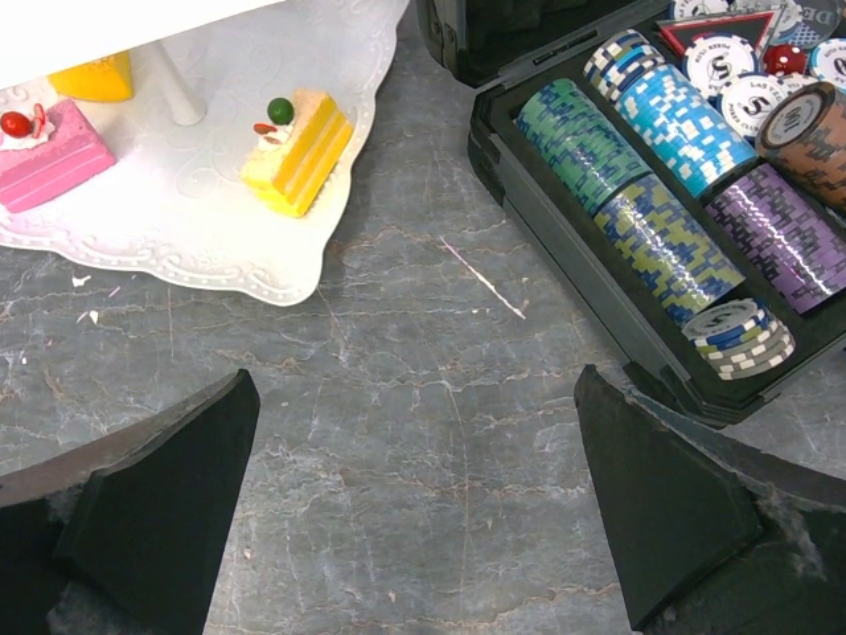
fingertip-to-pink cake lateral offset: 221 mm left.
the pink cake offset from fingertips along pointing direction: 182 mm.
